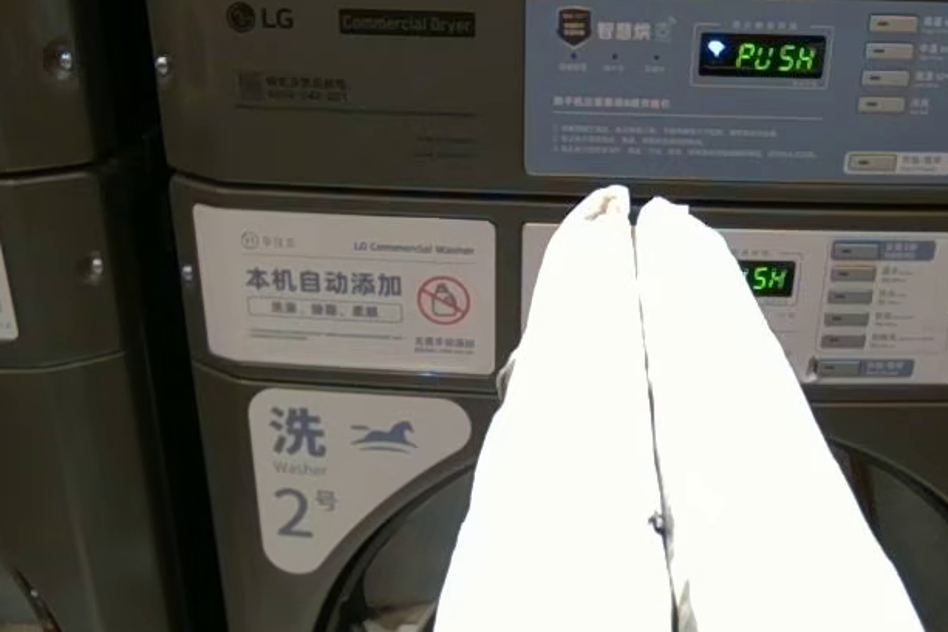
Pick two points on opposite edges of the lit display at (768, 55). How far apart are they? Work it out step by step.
True span ≈ 7.2 cm
Endpoints: (699, 54), (826, 57)
Apparent span = √((826 - 699)² + (57 - 54)²) = 127 px
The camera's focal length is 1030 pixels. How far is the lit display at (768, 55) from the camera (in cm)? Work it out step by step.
Distance = focal length · true span / apparent span = 1030 · 7.2 / 127 = 58.4 cm
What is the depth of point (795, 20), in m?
0.565
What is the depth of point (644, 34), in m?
0.569
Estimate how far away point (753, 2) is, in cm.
56.1
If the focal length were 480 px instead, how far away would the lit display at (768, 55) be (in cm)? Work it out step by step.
Distance = focal length · true span / apparent span = 480 · 7.2 / 127 = 27.2 cm
